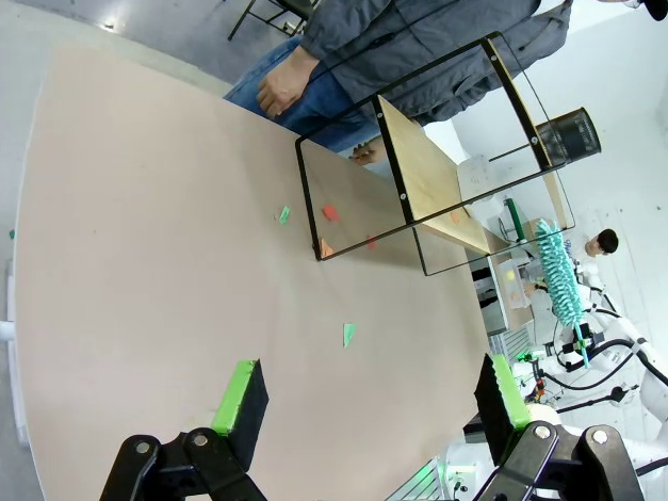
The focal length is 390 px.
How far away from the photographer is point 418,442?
62.3cm

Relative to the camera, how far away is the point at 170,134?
413 millimetres

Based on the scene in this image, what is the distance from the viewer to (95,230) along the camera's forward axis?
0.997 feet

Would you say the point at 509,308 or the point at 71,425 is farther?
the point at 509,308

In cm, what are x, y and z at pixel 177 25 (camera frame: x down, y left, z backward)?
(-108.9, 75.3, -153.4)

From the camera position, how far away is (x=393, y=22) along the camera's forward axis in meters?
0.592

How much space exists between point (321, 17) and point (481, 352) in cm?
96.0

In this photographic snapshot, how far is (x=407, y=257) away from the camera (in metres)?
0.824

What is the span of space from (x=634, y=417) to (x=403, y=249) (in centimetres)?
344.5

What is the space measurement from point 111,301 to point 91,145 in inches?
6.21

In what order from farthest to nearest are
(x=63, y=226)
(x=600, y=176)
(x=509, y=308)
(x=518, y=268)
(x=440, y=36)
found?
1. (x=600, y=176)
2. (x=518, y=268)
3. (x=509, y=308)
4. (x=440, y=36)
5. (x=63, y=226)

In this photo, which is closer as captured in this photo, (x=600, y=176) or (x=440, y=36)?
(x=440, y=36)

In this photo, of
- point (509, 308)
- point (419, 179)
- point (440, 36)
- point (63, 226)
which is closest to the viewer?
point (63, 226)

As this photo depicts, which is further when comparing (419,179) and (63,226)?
(419,179)

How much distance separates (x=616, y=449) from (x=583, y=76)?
328.2 cm

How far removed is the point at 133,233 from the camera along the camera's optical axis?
33.7cm

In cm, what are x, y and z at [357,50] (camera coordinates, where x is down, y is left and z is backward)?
(-36.6, -4.3, -64.2)

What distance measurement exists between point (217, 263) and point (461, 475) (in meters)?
0.909

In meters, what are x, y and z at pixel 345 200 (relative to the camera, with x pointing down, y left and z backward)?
(-0.089, -0.021, -0.687)

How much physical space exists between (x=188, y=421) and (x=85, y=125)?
30.7 centimetres

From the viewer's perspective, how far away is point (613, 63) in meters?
2.169

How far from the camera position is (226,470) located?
8.2cm

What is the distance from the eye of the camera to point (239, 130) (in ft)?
1.686
